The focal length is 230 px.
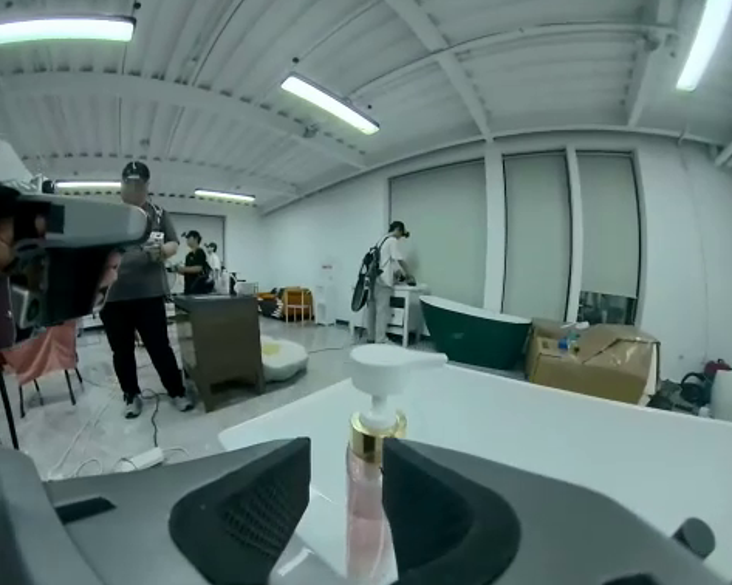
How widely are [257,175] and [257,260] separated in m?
2.418

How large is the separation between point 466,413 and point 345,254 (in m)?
4.129

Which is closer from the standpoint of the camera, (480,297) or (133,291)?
(133,291)

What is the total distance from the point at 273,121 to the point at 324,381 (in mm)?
3106

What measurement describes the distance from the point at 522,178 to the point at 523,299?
1.596 meters

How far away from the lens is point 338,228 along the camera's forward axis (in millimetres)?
4754

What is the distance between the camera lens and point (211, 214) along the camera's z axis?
5223 mm

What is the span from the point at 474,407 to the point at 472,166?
352.5 cm

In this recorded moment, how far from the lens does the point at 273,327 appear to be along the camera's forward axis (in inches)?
161.18

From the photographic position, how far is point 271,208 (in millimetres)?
5925

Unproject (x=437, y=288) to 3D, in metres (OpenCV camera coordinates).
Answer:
(1.098, -0.071, 3.572)

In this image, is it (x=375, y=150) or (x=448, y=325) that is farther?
(x=375, y=150)

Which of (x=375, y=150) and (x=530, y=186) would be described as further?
(x=375, y=150)

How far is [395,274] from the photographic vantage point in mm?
3235

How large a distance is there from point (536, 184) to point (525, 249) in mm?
874

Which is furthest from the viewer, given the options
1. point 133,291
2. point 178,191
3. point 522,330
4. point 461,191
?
point 178,191

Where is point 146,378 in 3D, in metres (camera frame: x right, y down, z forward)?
(-2.065, 0.753, 1.562)

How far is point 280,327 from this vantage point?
4131mm

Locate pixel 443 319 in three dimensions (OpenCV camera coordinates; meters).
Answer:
(0.874, 0.293, 2.573)

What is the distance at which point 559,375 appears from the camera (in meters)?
1.244

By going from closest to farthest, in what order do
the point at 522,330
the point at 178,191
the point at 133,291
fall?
the point at 133,291
the point at 522,330
the point at 178,191

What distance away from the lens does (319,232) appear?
5115 millimetres

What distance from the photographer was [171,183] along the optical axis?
3.858 meters
